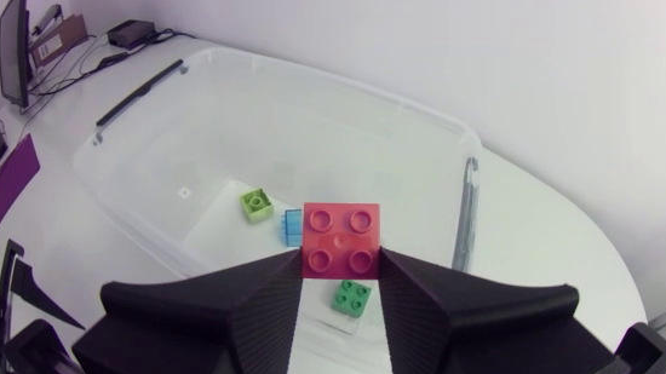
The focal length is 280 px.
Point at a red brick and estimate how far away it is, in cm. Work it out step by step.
Position in the image: (342, 236)
Edges: (302, 240), (379, 240)
Apparent span = 379 - 302 = 77 px
Real span ≈ 3.0 cm
Depth = focal length · real span / apparent span = 280 · 3.0 / 77 = 10.9 cm
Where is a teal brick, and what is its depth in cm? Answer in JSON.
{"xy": [354, 297], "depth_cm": 26.0}
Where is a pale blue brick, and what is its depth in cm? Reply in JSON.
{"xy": [291, 225], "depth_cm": 29.3}
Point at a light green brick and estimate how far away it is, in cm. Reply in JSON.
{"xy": [256, 203], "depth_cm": 32.2}
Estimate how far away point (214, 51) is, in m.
0.234
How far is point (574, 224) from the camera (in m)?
0.391
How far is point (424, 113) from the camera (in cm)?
20.9
